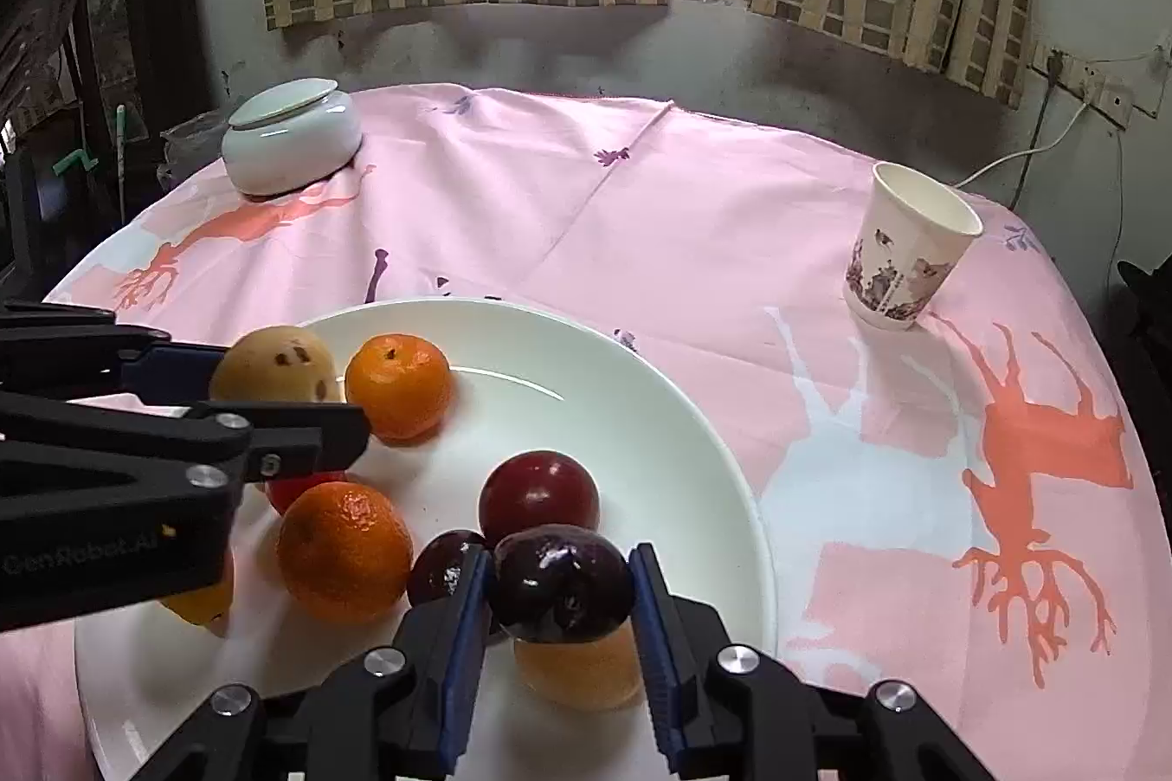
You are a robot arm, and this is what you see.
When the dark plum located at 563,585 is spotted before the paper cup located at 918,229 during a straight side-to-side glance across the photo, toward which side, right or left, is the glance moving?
Right.
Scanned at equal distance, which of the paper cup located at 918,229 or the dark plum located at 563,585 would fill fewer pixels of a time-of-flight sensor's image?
The dark plum.
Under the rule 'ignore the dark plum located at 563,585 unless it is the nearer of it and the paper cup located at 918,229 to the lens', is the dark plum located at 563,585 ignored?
No.
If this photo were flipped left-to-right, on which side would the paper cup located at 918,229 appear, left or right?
Left.
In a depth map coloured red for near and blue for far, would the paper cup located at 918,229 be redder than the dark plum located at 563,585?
No.
